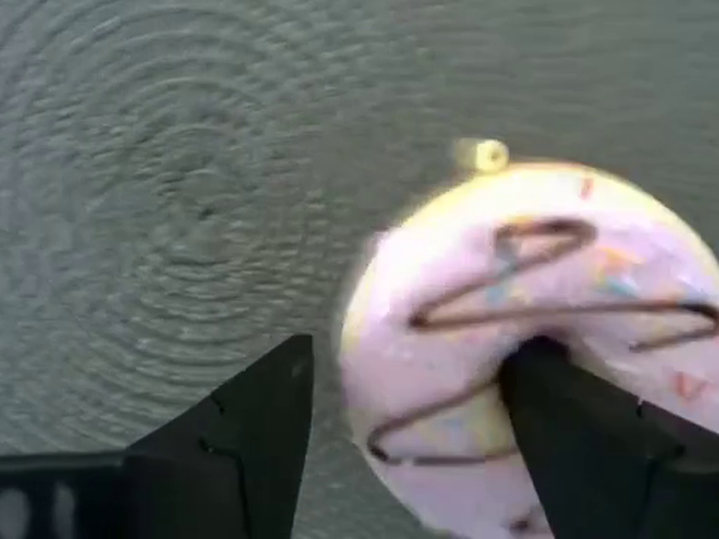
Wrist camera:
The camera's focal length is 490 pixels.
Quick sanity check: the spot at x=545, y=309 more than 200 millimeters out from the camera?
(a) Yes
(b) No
(b) No
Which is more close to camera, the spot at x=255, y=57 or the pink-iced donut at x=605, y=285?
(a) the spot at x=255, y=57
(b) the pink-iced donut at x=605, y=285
(b) the pink-iced donut at x=605, y=285
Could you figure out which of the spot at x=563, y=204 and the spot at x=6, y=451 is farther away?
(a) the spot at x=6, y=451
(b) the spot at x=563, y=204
(a) the spot at x=6, y=451
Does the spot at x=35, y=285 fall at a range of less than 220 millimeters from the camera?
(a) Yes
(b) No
(a) Yes
